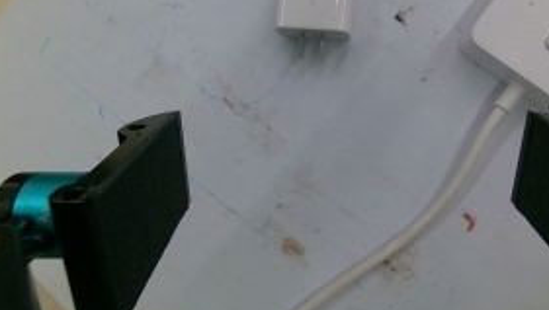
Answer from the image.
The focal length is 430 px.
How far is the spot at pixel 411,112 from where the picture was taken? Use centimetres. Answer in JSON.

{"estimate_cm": 26.1}

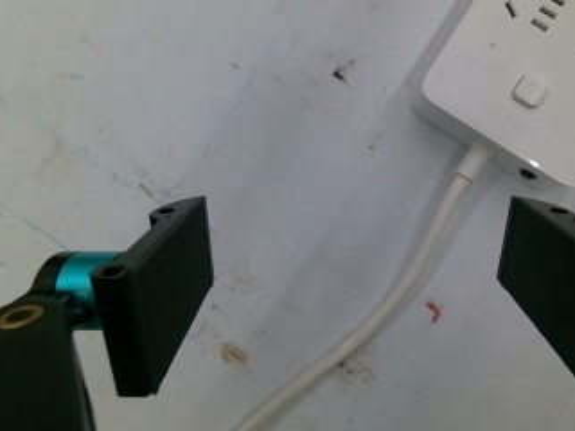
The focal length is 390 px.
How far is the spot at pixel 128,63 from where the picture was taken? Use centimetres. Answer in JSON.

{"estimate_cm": 23.0}

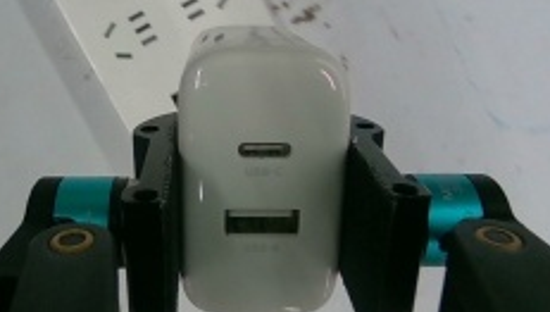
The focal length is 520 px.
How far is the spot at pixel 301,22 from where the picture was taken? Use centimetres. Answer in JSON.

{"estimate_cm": 27.5}

